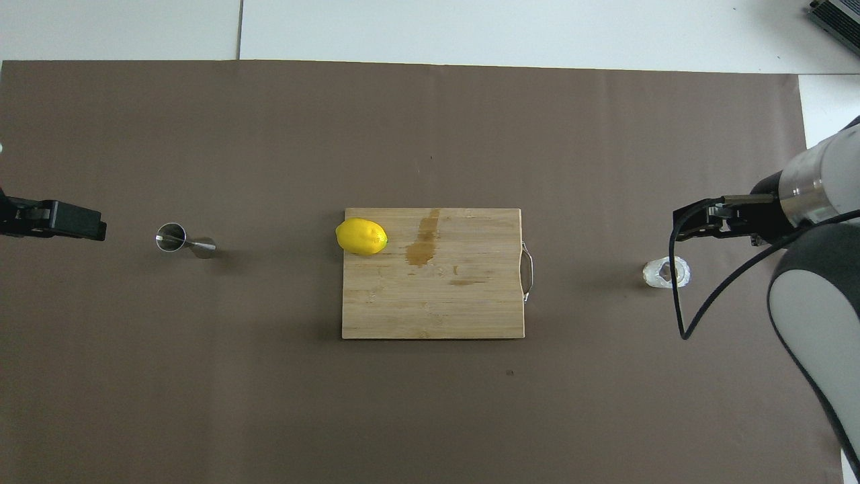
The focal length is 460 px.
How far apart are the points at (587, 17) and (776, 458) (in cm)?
91.8
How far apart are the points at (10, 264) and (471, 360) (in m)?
0.88
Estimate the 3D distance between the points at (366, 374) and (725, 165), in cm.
80.4
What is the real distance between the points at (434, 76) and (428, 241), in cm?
34.0
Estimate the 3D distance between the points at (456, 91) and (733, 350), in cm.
72.2
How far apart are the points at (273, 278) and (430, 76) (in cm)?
50.4
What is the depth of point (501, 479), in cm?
82.3
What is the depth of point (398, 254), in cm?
85.8
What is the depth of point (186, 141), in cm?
89.7
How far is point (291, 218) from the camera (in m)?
0.89
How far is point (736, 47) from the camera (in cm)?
94.8
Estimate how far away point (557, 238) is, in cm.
88.8
